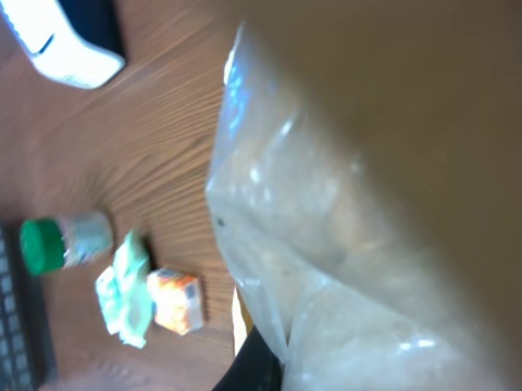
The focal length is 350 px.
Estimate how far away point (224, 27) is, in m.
0.300
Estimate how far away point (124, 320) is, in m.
0.391
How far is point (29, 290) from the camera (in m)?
0.673
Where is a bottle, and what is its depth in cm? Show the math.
Pixel: (64, 242)
Edges: (60, 216), (72, 267)
Size in pixels = sqrt((72 - 60)**2 + (267 - 216)**2) = 52 px
True size ~ 6.4 cm
Depth = focal length * true size / size in pixels = 350 * 6.4 / 52 = 43.1 cm
